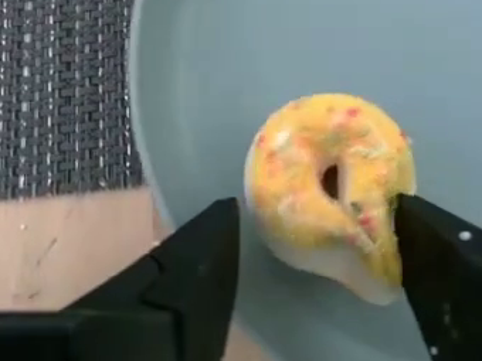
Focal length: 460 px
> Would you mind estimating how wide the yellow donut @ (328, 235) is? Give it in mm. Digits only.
33
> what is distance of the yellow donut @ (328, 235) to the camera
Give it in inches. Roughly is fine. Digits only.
4
